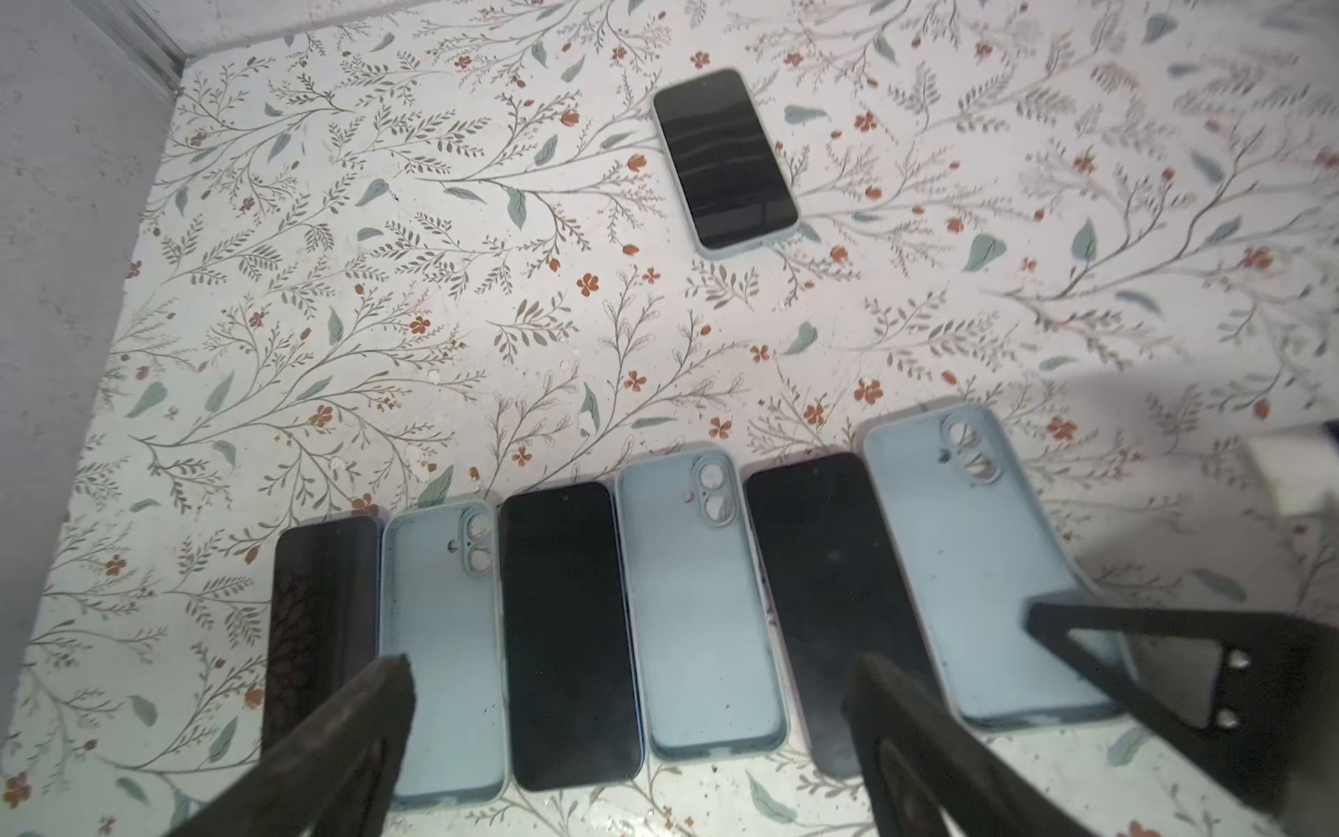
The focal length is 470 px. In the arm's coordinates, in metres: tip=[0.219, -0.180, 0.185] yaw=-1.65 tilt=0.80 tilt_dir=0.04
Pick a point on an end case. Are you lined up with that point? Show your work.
End case: at (971, 566)
Where the gripper would land if it went straight down: (663, 622)
Offset right in the image ≈ 0.169 m
Offset up in the image ≈ 0.026 m
Image right, in the arm's axes = (cos(yaw), sin(yaw)) = (cos(-1.65), sin(-1.65)) = (-0.079, -0.997)
Image up, in the arm's axes = (-sin(yaw), cos(yaw)) = (0.997, -0.079)
Move = offset right * image right + offset up * image up = 0.169 * (-0.079, -0.997) + 0.026 * (0.997, -0.079) = (0.013, -0.171) m
New position = tip + move = (0.219, -0.180) + (0.013, -0.171) = (0.232, -0.351) m
Distance to move = sqrt(0.013^2 + (-0.171)^2) = 0.171 m
Lined up (within 0.02 m)? 0.171 >= 0.02, so no
